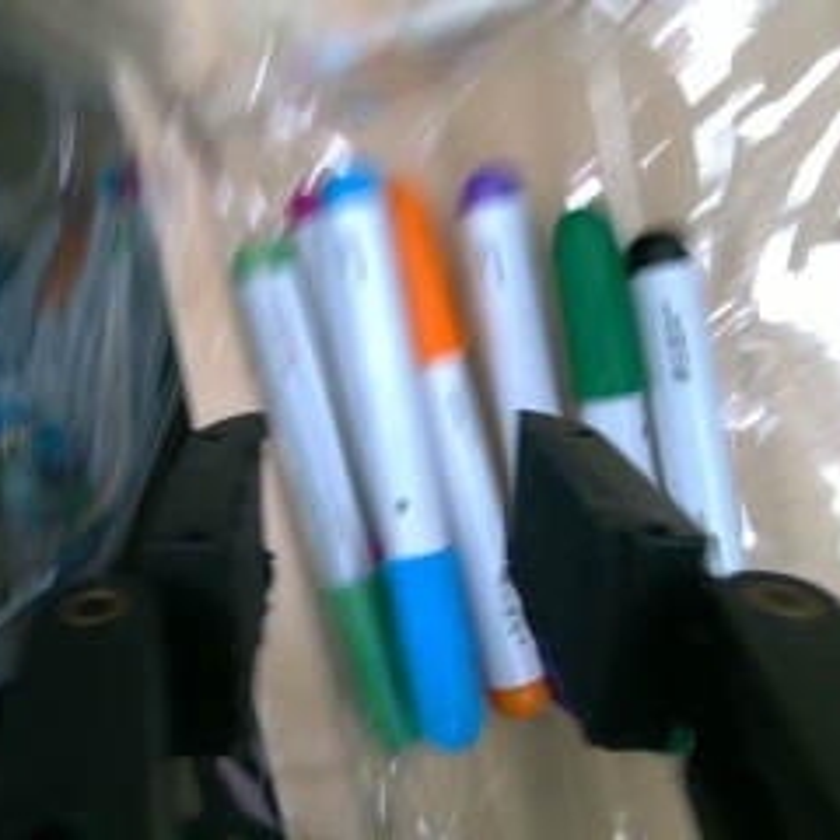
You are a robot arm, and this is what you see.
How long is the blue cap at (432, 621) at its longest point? 47 millimeters.
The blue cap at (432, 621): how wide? 17 millimeters.
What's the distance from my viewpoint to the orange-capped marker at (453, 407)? 184 millimeters.
